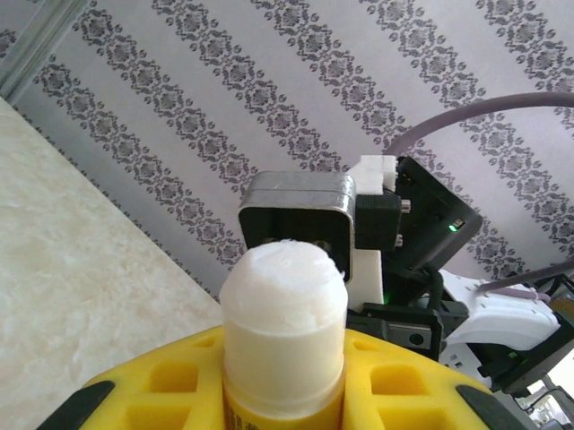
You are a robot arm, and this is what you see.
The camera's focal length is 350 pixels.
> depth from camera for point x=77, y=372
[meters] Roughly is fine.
Point x=77, y=372 sits about 0.40 meters away.
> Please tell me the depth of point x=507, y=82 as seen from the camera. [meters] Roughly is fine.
I'd estimate 0.62 meters.
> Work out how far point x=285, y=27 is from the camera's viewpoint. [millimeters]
That's 624 millimeters.
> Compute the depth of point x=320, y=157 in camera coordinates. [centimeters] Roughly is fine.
Roughly 69 centimeters from the viewpoint.
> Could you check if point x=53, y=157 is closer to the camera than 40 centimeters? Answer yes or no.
No.
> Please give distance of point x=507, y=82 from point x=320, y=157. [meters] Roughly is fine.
It's about 0.35 meters.
